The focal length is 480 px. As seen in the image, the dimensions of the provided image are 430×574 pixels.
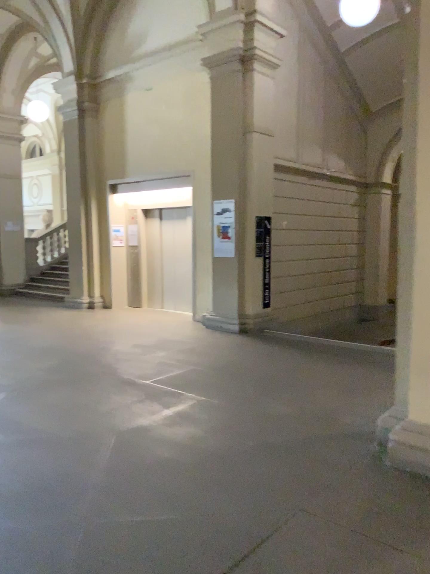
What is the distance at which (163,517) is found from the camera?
8.20ft

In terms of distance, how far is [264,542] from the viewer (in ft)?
7.54

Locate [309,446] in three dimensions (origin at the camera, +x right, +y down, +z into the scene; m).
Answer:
(0.65, 1.12, 3.33)

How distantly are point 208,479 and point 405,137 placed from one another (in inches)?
100

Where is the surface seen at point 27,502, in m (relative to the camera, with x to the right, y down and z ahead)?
(-1.05, 1.20, 2.64)

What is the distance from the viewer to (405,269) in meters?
3.11

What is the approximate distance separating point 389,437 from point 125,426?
1935 mm

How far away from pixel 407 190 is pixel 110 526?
266 cm

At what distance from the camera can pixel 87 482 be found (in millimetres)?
2855

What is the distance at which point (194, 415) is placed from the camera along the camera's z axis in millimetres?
3936

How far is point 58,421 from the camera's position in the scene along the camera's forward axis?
3.82 metres

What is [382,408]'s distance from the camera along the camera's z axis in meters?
4.08

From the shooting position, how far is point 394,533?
2.34 m

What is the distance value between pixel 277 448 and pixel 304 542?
1.02m

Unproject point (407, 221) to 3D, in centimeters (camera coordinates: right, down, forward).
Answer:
(124, -41, 309)

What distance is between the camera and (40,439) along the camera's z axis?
3.48 metres

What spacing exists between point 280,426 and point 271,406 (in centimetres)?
45
